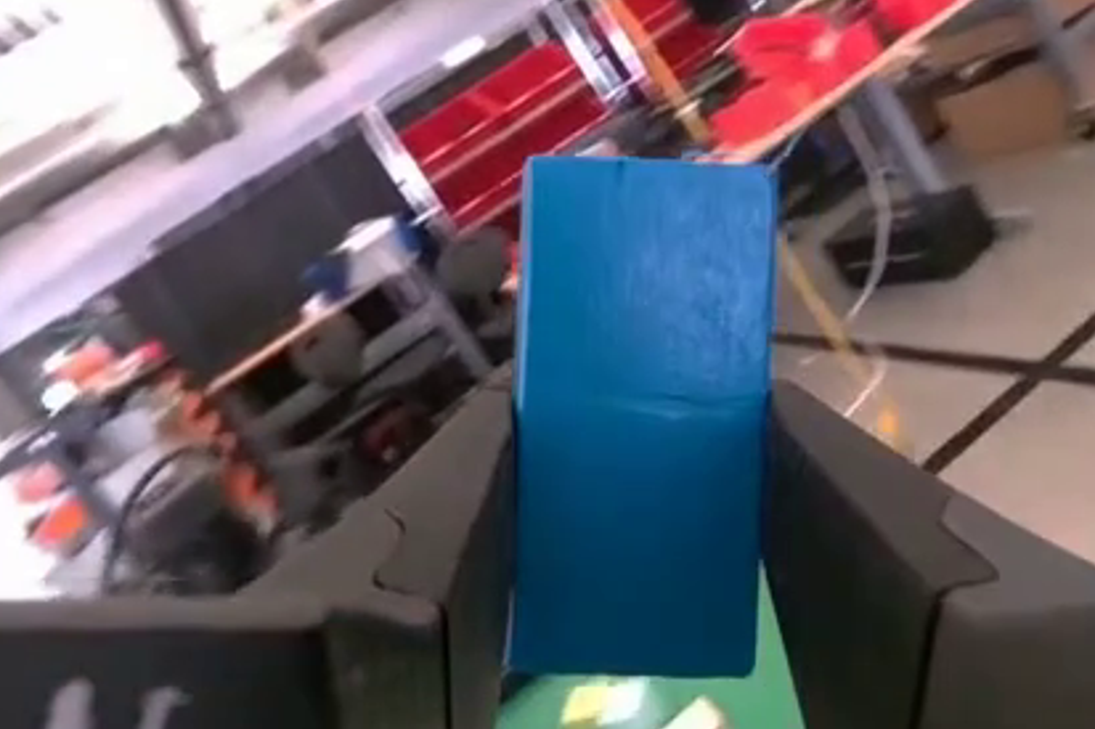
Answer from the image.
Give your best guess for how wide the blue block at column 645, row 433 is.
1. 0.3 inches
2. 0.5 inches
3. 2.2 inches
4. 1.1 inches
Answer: 4.
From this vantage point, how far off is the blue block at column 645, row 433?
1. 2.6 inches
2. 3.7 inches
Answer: 2.
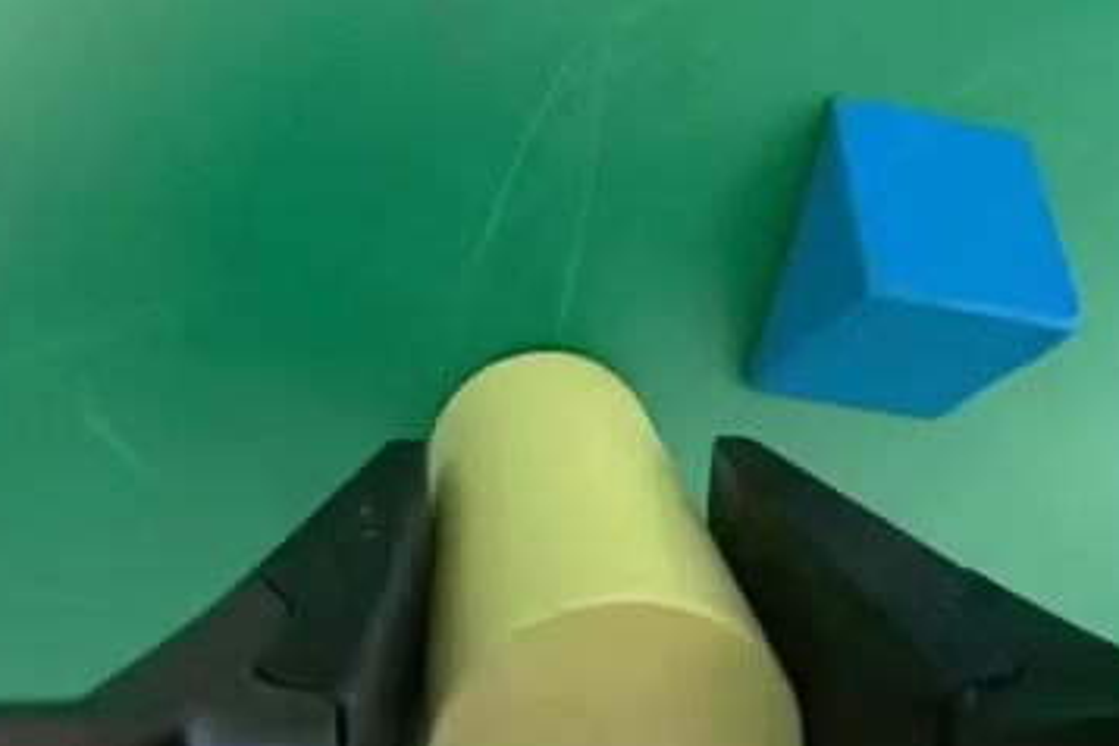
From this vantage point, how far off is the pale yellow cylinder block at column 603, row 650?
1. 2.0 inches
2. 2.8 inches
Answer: 2.
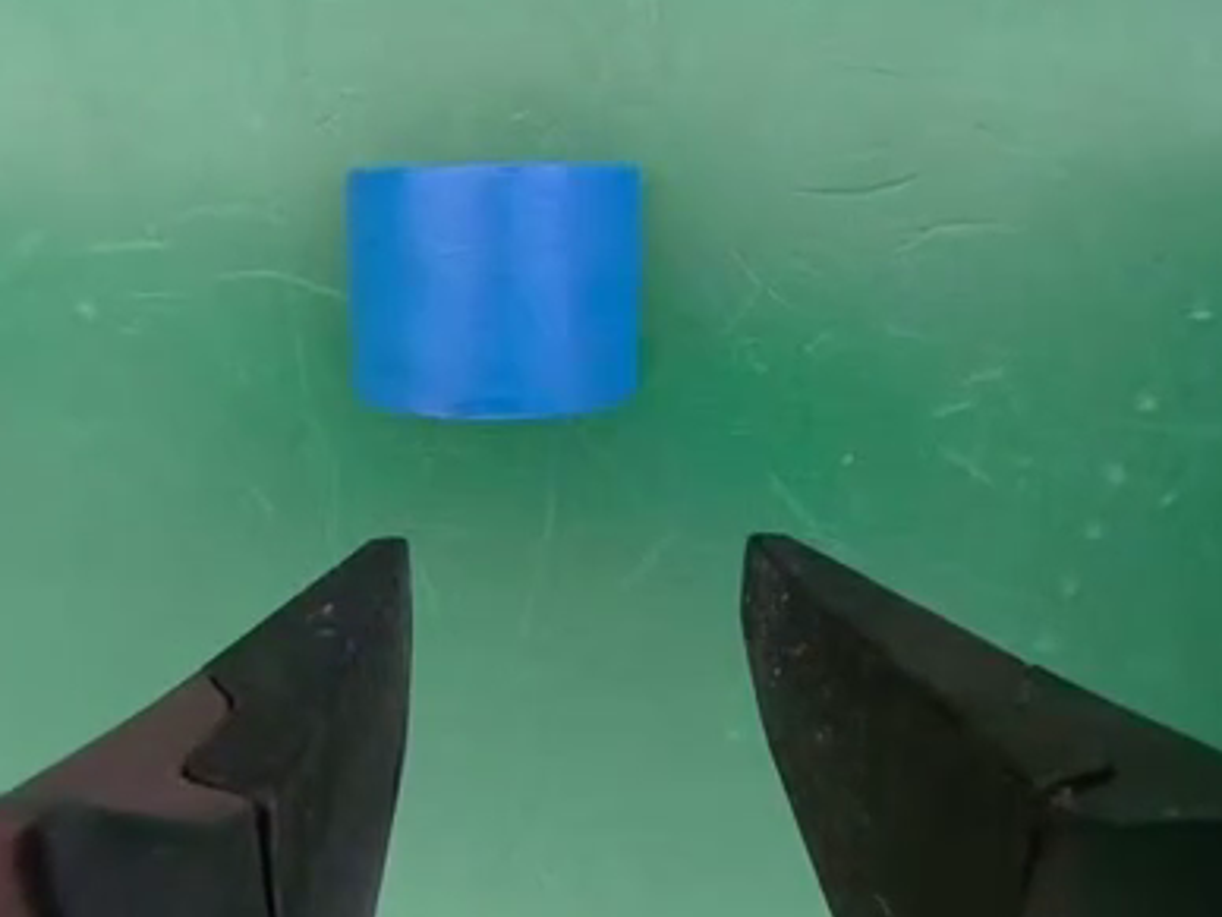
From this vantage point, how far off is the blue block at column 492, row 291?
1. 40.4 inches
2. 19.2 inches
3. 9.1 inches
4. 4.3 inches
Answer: 4.
